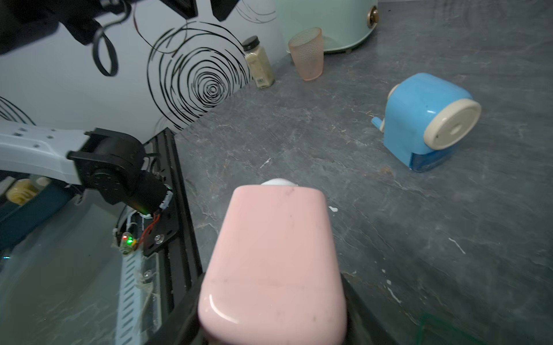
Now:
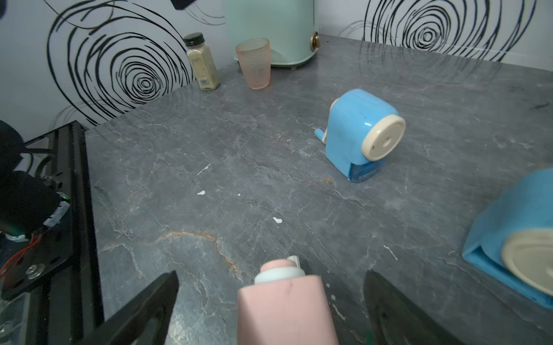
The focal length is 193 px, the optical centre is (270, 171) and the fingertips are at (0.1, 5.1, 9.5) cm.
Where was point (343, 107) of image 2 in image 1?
[402, 95]
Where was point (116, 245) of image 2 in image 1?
[205, 224]
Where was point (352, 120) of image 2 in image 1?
[412, 109]
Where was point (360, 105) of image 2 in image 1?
[422, 91]
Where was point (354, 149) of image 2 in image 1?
[415, 139]
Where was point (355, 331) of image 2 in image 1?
[411, 315]
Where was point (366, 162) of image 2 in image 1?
[430, 151]
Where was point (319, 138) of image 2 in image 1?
[377, 127]
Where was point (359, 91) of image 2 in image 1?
[423, 75]
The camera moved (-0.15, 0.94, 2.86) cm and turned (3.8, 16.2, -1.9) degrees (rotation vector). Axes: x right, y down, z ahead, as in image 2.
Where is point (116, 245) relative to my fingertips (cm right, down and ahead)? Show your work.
In image 1: (205, 224)
Lens distortion: small
Without the rotation = (205, 224) rotated by (-3.8, -16.2, 1.9) degrees = (131, 244)
Parallax in x = 131 - 116 = 15 px
Pixels from centre = 131 - 270 = -139 px
Depth = (focal length * move right - pixels from centre * move ahead) / parallax = (193 * (-0.15) - (-139) * 2.86) / 15 = (-28.95 - (-397.54)) / 15 = 368.59 / 15 = 24.6 cm
Right of the camera ≈ -19.7 cm
Down from the camera ≈ 8.8 cm
Offset = (right, down, depth) - fingertips = (-19.7, 8.8, 24.6) - (0.1, 5.1, 9.5) = (-19.8, 3.7, 15.1) cm
If I closed now, would that point be between the fingertips? no
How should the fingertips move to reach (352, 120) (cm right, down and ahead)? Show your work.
In image 1: (412, 109)
Lens distortion: small
Without the rotation = (412, 109) rotated by (-3.8, -16.2, 1.9) degrees = (341, 134)
Parallax in y = 134 - 120 = 14 px
Pixels from centre = 134 - 171 = -37 px
Depth = (focal length * move down - pixels from centre * move ahead) / parallax = (193 * 0.94 - (-37) * 2.86) / 14 = (181.42 - (-105.82)) / 14 = 287.24 / 14 = 20.5 cm
Right of the camera ≈ 8.6 cm
Down from the camera ≈ -5.1 cm
Offset = (right, down, depth) - fingertips = (8.6, -5.1, 20.5) - (0.1, 5.1, 9.5) = (8.5, -10.2, 11.0) cm
If I closed now, would that point be between the fingertips? no
